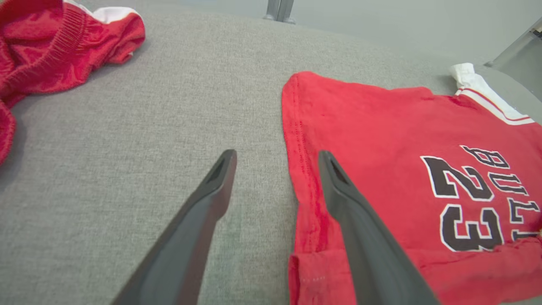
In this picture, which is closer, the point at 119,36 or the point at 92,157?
the point at 92,157

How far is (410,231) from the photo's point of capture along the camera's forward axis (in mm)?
165

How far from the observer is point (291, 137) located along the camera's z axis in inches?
7.59

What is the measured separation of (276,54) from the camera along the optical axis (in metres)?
0.27

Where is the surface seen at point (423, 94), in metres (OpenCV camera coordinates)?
(0.200, -0.068, 0.265)

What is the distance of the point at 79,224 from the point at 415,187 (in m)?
0.26

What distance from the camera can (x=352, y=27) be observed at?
0.68m

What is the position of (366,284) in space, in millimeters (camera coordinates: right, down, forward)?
(28, 40, 58)

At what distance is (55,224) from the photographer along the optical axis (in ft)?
0.42

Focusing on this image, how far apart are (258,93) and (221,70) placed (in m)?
0.05

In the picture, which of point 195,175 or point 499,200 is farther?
point 499,200

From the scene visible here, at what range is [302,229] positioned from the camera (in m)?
0.15

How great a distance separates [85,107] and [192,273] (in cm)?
19.1

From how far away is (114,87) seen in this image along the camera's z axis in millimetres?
190

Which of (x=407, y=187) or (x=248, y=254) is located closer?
(x=248, y=254)

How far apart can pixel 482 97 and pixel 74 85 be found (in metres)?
0.48

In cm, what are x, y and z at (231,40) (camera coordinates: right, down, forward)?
(-5.0, -13.7, 26.7)

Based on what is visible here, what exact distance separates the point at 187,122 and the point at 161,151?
1.33 inches

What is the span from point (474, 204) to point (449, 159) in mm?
49

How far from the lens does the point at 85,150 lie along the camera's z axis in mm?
155

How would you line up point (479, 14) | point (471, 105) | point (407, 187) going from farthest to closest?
1. point (479, 14)
2. point (471, 105)
3. point (407, 187)

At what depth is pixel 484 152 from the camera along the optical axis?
9.28 inches

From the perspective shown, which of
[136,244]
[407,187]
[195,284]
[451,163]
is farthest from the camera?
[451,163]
